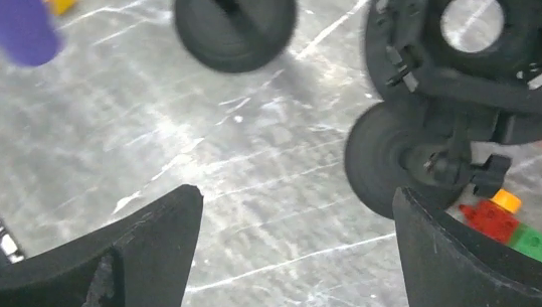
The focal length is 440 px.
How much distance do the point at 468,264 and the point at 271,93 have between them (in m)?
0.338

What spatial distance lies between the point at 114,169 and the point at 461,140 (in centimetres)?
34.3

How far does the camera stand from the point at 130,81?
43.5 centimetres

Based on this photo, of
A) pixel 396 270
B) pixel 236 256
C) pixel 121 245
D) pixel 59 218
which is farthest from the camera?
pixel 59 218

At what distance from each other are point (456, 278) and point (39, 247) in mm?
464

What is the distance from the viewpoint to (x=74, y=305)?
0.077 m

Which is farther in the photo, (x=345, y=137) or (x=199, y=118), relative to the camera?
(x=199, y=118)

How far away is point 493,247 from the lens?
87 millimetres

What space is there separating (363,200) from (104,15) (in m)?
0.308

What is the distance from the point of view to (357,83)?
1.276ft

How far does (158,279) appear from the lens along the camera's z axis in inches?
4.51

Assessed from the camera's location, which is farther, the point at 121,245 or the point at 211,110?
the point at 211,110

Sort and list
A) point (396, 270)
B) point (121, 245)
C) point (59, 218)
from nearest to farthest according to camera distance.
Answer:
point (121, 245), point (396, 270), point (59, 218)

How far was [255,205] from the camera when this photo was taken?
0.410 m

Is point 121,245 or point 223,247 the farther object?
point 223,247

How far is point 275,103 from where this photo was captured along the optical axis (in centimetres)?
40.5

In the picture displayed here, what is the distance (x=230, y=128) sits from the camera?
0.414 metres

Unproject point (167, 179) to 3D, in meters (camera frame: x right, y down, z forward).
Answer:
(-0.098, 0.025, 0.428)

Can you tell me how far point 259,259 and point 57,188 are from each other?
0.214m

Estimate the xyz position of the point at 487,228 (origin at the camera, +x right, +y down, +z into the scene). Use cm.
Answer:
(17.6, 6.1, 34.0)

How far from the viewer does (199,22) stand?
0.406 m

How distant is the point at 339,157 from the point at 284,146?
5.2cm

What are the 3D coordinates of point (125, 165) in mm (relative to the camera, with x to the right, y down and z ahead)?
(-140, 11, 437)
